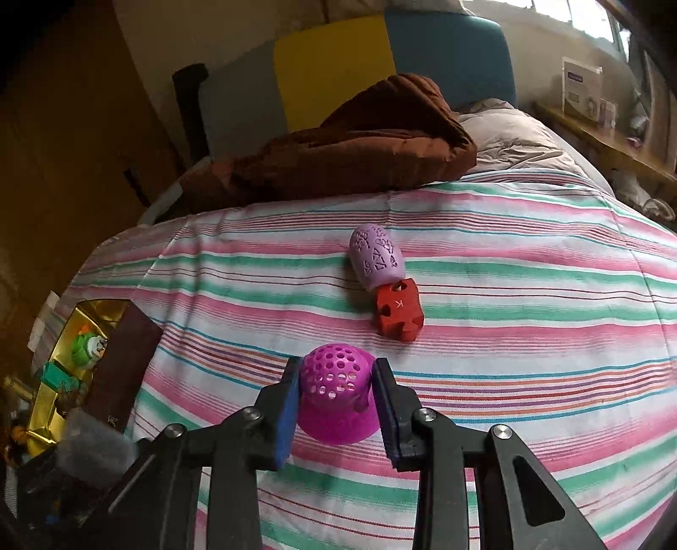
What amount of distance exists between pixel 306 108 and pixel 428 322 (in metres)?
0.809

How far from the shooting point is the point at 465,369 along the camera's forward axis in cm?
16.0

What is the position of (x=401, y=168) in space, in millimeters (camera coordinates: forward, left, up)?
(265, -72, 145)

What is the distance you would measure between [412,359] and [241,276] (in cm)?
19.3

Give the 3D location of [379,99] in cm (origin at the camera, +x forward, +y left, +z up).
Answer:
(36.0, -7.4, 34.7)

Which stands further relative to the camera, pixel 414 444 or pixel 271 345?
pixel 271 345

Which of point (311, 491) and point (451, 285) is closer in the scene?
point (311, 491)

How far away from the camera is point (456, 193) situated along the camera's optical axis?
0.278m

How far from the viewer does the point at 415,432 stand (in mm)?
73

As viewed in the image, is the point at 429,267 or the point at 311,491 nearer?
the point at 311,491

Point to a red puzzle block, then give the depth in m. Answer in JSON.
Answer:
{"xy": [397, 311], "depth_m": 0.186}

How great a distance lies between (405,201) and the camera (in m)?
0.284

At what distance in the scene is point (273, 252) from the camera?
0.281 m

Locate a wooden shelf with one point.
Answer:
(613, 144)

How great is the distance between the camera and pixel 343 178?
0.302m

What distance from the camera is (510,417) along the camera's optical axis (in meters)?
0.129

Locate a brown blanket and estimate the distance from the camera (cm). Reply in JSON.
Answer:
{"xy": [360, 144], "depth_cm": 27.5}

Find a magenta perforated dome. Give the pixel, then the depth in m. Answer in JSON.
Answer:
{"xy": [336, 394], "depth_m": 0.106}

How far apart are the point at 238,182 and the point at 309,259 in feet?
0.768

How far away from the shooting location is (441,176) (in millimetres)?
257

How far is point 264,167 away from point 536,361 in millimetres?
401
